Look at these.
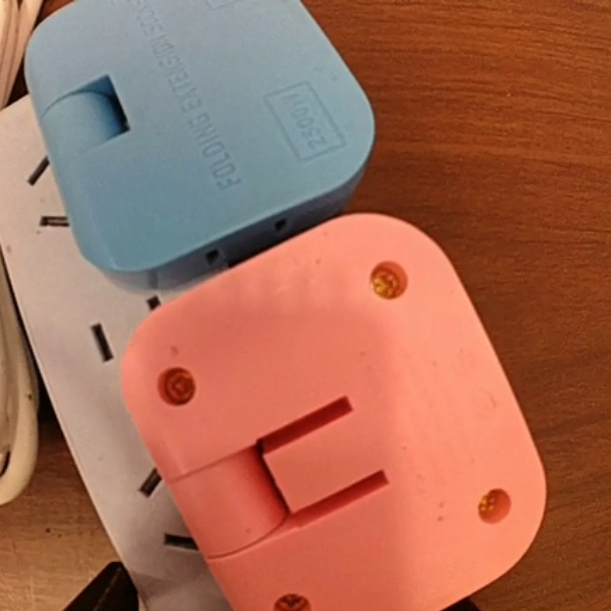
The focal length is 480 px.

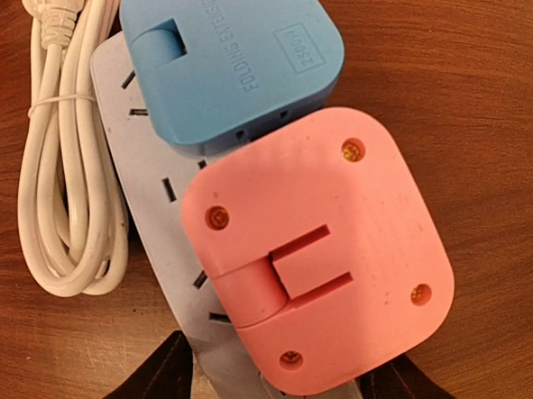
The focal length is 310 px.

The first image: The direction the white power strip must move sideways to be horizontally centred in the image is right.
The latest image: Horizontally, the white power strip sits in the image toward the left.
